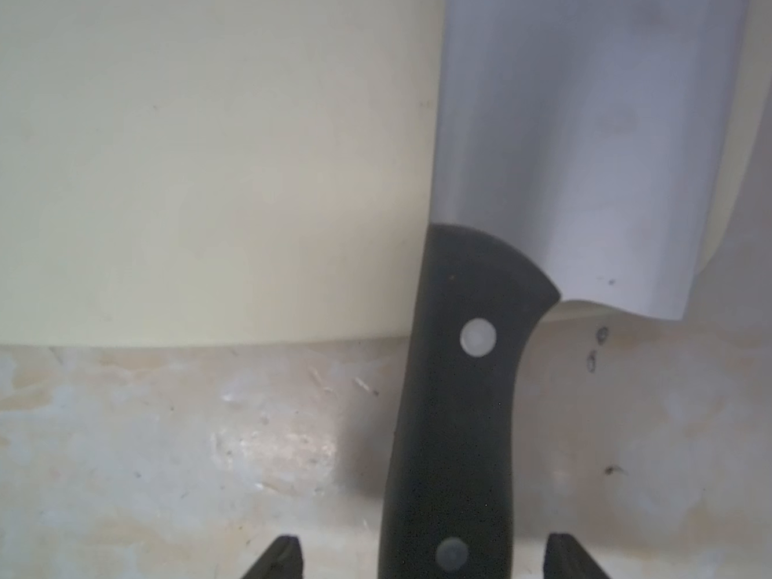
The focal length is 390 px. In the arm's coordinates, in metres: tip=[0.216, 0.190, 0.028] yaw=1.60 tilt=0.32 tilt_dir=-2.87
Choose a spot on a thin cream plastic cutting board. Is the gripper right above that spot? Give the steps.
Thin cream plastic cutting board: at (152, 125)
Spot straight below the gripper: (426, 534)
Error right in the picture ~ -0.067 m
Error up in the picture ~ 0.092 m
Picture right, in the arm's axes = (cos(yaw), sin(yaw)) = (cos(1.60), sin(1.60)) = (-0.029, 1.000)
Picture up, in the arm's axes = (-sin(yaw), cos(yaw)) = (-1.000, -0.029)
Move = error right * picture right + error up * picture up = -0.067 * (-0.029, 1.000) + 0.092 * (-1.000, -0.029) = (-0.090, -0.070) m
Target = tip + move = (0.216, 0.190) + (-0.090, -0.070) = (0.126, 0.120) m
Distance to move = sqrt((-0.090)**2 + (-0.070)**2) = 0.114 m
Lined up (within 0.02 m)? 0.114 >= 0.02, so no
